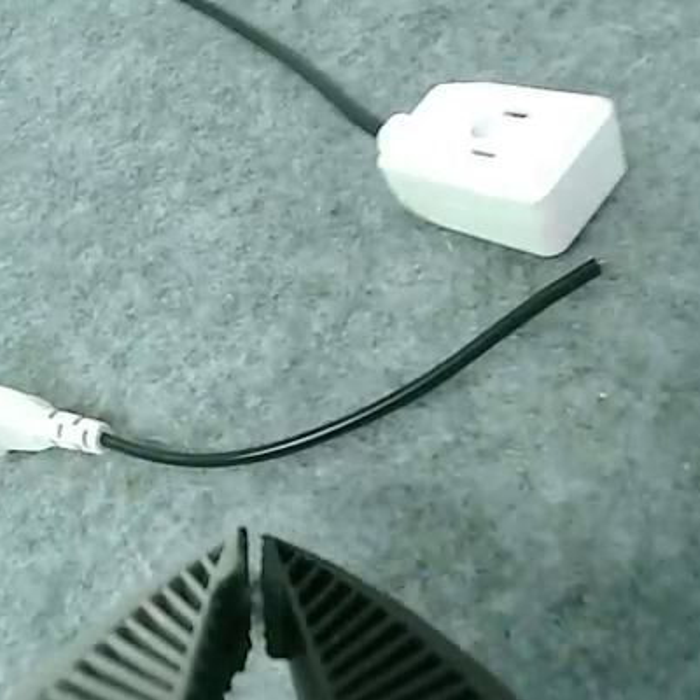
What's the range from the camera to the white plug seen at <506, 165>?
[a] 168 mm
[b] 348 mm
a
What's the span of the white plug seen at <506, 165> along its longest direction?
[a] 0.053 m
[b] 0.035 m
a
